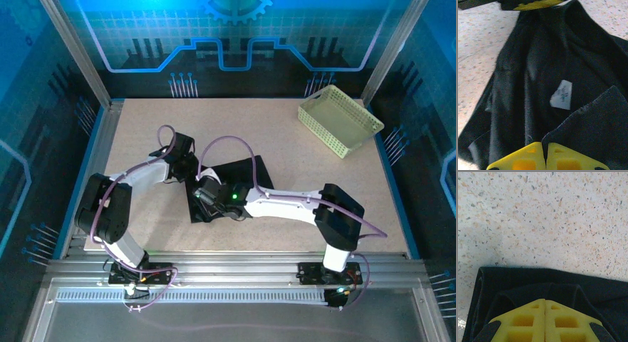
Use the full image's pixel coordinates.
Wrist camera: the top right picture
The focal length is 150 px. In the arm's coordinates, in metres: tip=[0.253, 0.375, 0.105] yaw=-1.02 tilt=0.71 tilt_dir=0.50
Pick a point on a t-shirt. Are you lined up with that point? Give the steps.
T-shirt: pixel (535, 58)
Where the gripper would land, going straight down: (542, 143)
Error right in the picture ≈ -0.008 m
Error up in the picture ≈ 0.095 m
Picture right, in the arm's axes = (cos(yaw), sin(yaw)) = (cos(-1.02), sin(-1.02)) = (0.523, -0.852)
Picture up, in the arm's axes = (-sin(yaw), cos(yaw)) = (0.852, 0.523)
Move = error right × picture right + error up × picture up = -0.008 × (0.523, -0.852) + 0.095 × (0.852, 0.523) = (0.077, 0.057) m
Target = tip + move = (0.253, 0.375) + (0.077, 0.057) = (0.330, 0.432) m
Distance to move = √(0.077² + 0.057²) = 0.096 m
Lined up (within 0.02 m)? 0.096 ≥ 0.02, so no
